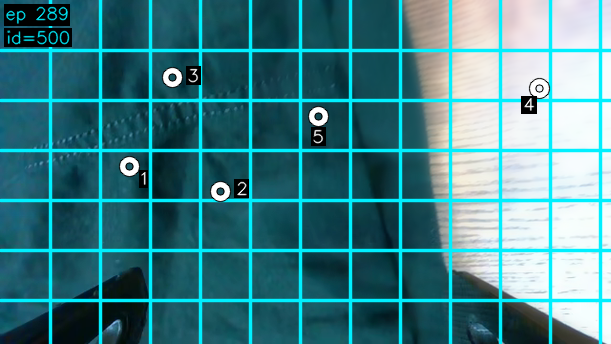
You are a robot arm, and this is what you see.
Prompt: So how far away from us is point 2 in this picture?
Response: 6.3 in

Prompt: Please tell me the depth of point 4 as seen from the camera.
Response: 4.1 in

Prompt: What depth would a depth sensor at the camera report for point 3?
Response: 5.9 in

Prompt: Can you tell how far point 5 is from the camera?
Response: 5.3 in

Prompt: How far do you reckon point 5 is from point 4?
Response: 3.1 in

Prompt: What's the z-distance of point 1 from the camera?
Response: 6.8 in

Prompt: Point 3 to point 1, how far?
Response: 2.3 in

